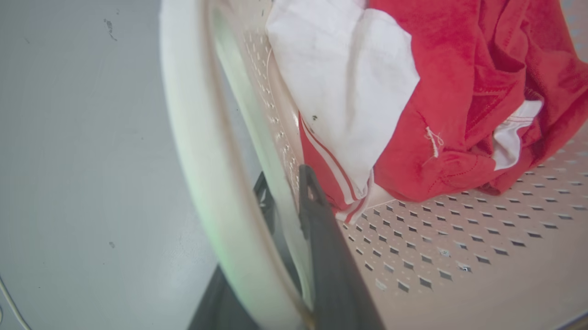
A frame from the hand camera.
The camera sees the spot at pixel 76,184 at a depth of 412 mm.
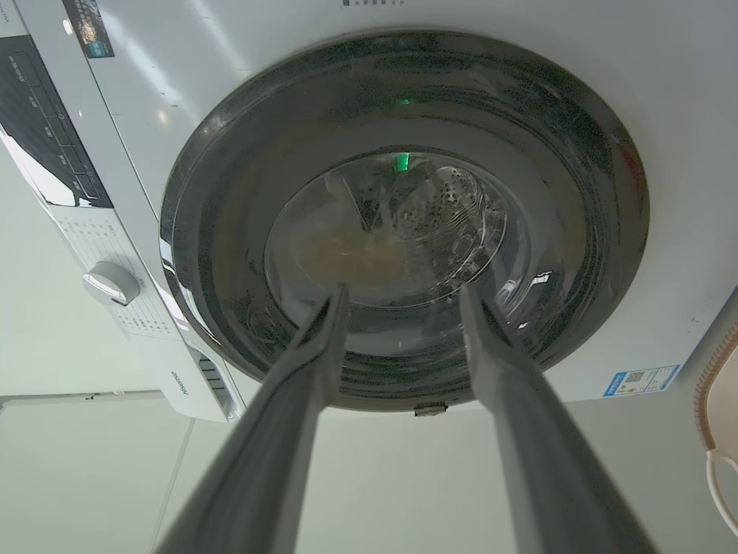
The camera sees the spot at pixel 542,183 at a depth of 339 mm.
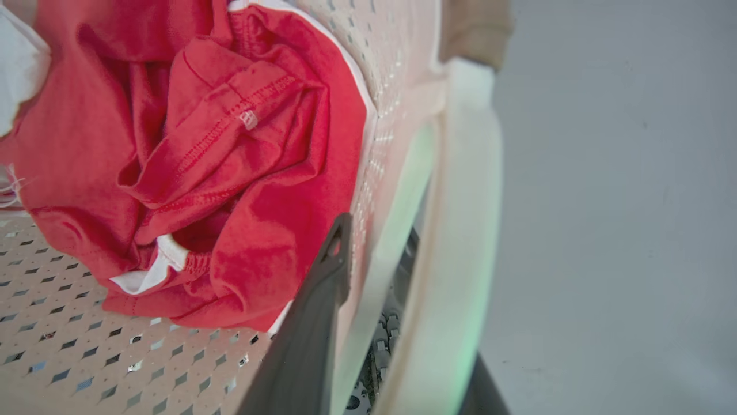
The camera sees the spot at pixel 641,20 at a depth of 391 mm.
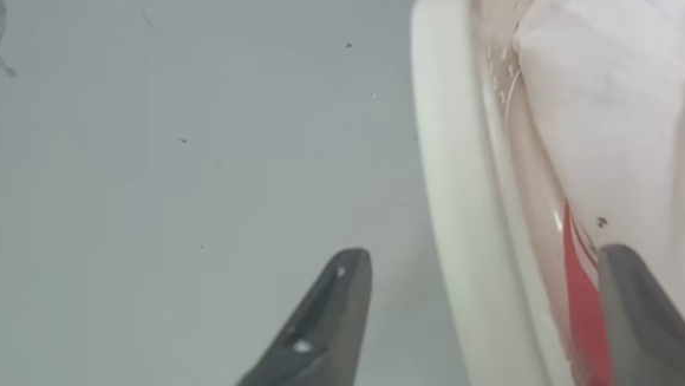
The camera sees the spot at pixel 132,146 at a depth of 301 mm.
